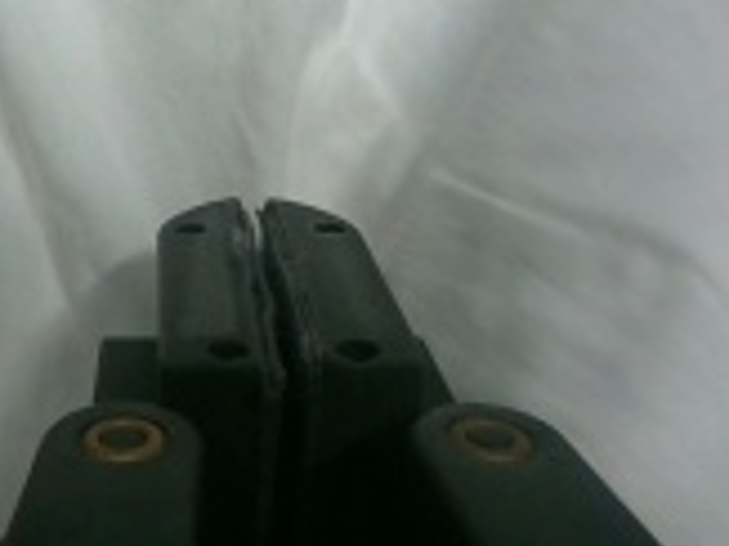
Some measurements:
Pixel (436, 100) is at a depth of 143 millimeters.
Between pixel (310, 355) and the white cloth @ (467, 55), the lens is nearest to pixel (310, 355).
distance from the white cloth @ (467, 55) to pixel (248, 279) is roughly 67 millimeters
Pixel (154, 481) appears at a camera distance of 66 millimeters.
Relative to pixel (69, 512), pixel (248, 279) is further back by 33 millimeters.
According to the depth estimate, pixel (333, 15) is 145 millimeters from the camera.
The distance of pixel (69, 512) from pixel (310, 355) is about 25 millimeters.
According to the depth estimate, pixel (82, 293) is 113 millimeters from the camera.
